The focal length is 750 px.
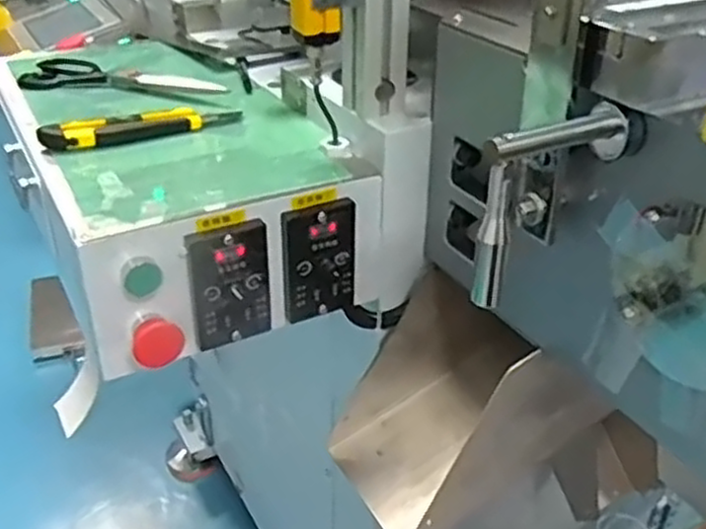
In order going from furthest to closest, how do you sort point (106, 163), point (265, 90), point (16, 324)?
point (16, 324) → point (265, 90) → point (106, 163)

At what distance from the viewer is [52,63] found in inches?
33.39

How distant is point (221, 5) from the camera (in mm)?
931

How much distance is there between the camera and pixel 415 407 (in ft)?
2.357

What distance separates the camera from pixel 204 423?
1.561 m

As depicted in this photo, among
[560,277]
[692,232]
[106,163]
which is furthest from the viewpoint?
[106,163]

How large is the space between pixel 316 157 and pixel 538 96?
9.37 inches

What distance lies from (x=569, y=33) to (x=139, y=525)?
1364 mm

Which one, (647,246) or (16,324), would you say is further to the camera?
(16,324)

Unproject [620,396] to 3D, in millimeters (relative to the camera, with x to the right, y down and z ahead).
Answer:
(177, 87, 499)

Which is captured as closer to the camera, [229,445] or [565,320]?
[565,320]

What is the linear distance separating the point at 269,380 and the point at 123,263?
0.696 m

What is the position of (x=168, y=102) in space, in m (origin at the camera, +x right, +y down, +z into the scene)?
(-0.185, -0.163, 0.749)

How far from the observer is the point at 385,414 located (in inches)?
28.34

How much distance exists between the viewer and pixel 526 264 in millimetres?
523

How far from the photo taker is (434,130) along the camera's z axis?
62.3 centimetres

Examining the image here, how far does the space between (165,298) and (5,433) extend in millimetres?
1344

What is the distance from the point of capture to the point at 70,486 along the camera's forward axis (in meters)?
1.595

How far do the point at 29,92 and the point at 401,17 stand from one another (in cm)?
42.5

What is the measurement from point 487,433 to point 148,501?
112.9 centimetres

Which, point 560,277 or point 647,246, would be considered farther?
point 560,277

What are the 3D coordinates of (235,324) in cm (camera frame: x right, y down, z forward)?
(-9.4, 4.8, 60.2)

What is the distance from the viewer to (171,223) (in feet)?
1.812
